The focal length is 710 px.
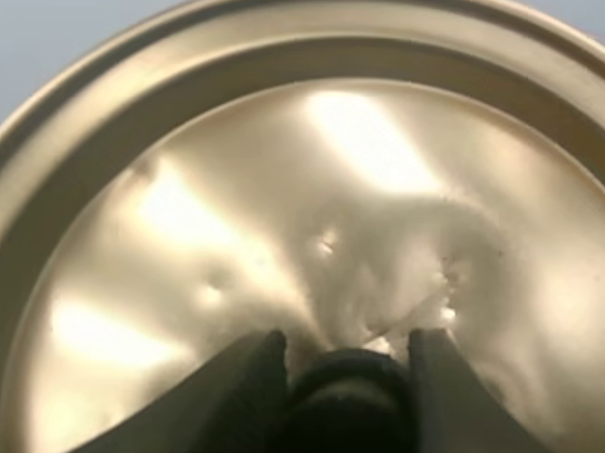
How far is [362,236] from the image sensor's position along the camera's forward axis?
140 mm

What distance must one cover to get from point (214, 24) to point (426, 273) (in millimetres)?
64

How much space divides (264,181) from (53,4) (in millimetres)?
347

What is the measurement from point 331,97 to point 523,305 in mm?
56

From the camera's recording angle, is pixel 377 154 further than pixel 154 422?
Yes

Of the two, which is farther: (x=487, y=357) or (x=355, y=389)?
(x=487, y=357)

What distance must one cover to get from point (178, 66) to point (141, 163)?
2.1 cm

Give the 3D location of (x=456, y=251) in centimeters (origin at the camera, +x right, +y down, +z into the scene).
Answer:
(3.0, 0.5, 13.8)

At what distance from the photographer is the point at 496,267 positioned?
137 millimetres

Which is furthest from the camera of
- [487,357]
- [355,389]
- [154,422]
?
[487,357]

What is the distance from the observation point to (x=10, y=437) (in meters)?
0.150

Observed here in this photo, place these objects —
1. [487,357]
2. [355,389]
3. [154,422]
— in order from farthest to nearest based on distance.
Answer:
[487,357] > [355,389] > [154,422]

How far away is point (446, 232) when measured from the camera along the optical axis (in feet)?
0.452

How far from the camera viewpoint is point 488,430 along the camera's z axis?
0.273ft

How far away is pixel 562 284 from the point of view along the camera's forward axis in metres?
0.135

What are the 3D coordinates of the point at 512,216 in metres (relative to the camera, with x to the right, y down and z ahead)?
(0.041, -0.002, 0.136)

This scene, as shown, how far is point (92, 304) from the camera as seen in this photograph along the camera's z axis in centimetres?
14.8

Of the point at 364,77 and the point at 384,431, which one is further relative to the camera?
the point at 364,77

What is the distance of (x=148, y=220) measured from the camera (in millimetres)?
147

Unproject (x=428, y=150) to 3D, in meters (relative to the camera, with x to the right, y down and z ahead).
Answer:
(0.025, -0.015, 0.139)

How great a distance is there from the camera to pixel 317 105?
0.143m
